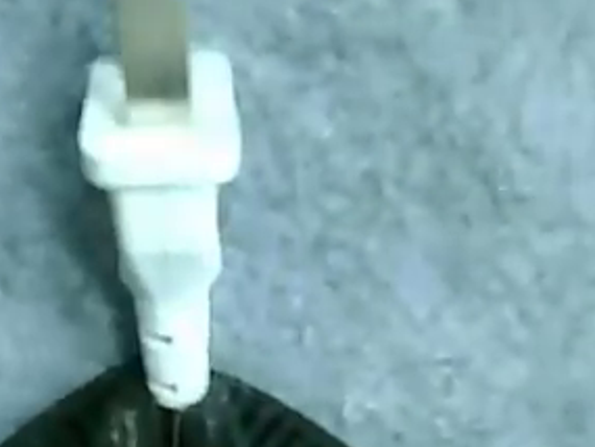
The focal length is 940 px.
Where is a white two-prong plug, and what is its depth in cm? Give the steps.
Location: (159, 130)
Opposite edges: (84, 168), (239, 168)
Size in pixels = 239 - 84 = 155 px
True size ≈ 1.4 cm
Depth = focal length * true size / size in pixels = 940 * 1.4 / 155 = 8.5 cm
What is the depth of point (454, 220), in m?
0.11
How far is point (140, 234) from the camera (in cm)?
9.2
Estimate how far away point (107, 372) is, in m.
0.11
